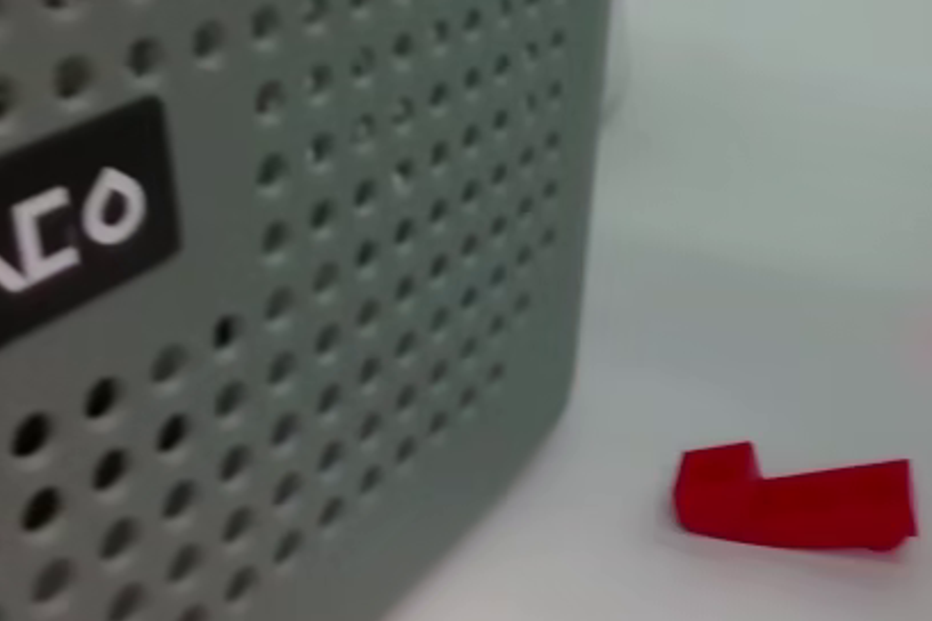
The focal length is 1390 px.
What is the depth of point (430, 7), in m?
0.216
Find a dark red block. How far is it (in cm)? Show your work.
Pixel: (796, 501)
Edge pixels: (671, 484), (914, 512)
Apparent size = sqrt((914 - 671)**2 + (512 - 484)**2) = 245 px
Real size ~ 4.9 cm
Distance = focal length * real size / apparent size = 1390 * 4.9 / 245 = 27.8 cm
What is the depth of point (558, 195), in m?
0.274
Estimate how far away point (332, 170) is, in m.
0.202
